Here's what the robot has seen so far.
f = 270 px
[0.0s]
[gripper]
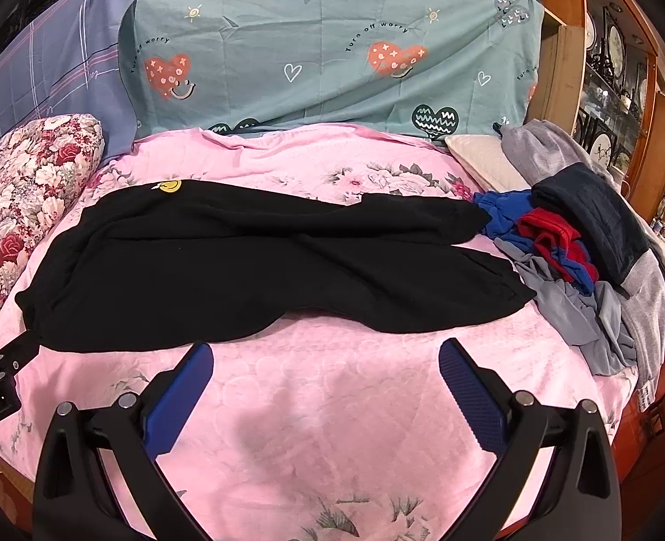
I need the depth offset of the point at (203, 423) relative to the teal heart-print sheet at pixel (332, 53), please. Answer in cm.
roughly -33.1 cm

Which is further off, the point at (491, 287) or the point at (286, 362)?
the point at (491, 287)

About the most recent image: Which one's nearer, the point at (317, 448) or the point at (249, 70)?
the point at (317, 448)

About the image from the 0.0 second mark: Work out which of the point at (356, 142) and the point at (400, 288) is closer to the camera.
the point at (400, 288)

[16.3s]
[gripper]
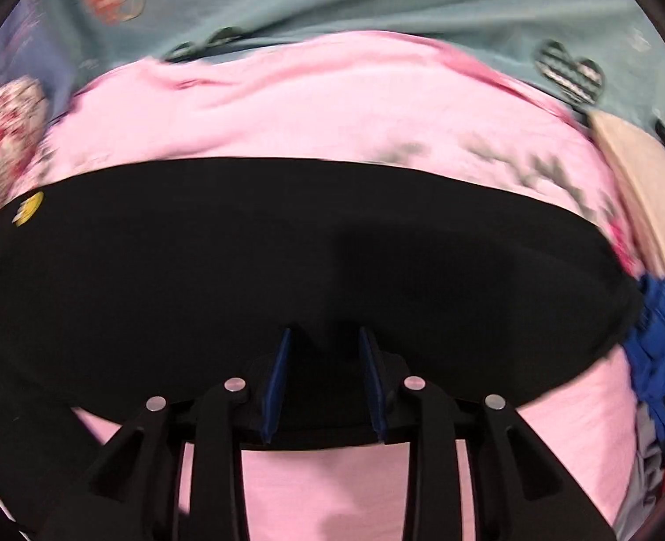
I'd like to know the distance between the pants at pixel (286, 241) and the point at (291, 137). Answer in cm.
roughly 10.1 cm

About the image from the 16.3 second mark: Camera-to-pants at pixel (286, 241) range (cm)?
roughly 15.2 cm

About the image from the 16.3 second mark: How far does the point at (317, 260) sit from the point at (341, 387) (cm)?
roughly 6.8 cm

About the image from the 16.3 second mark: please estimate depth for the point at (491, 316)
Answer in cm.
roughly 13.6 cm

